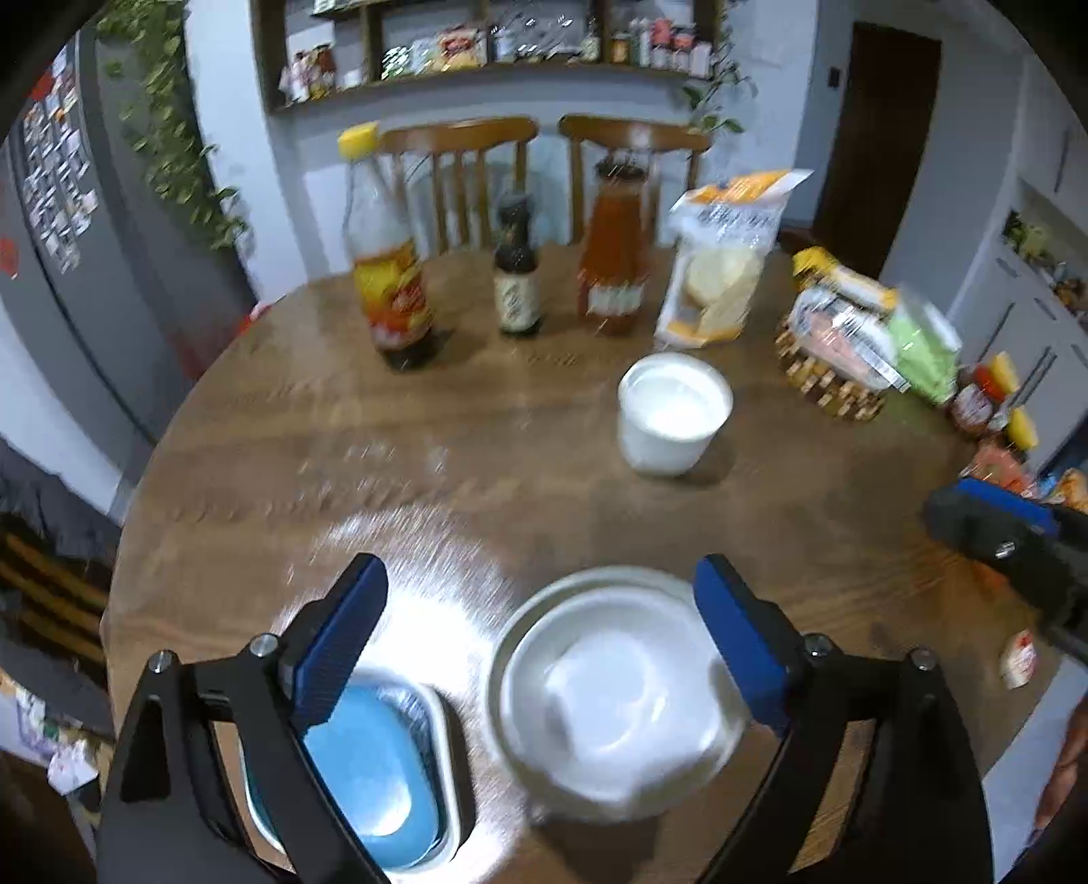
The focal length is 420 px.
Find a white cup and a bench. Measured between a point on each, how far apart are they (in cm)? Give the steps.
White cup: at (673, 415), depth ≈ 32.4 cm
Bench: at (477, 443), depth ≈ 35.5 cm
Difference across the image ≈ 16.3 cm
Depth difference = 35.5 − 32.4 = 3.1 cm
Total distance = √(difference across the image² + depth difference²) = √(16.3² + 3.1²) = 16.6 cm
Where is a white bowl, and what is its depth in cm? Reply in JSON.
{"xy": [613, 707], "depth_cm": 21.0}
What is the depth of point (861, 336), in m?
0.387
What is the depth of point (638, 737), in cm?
19.4
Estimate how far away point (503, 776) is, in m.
0.196
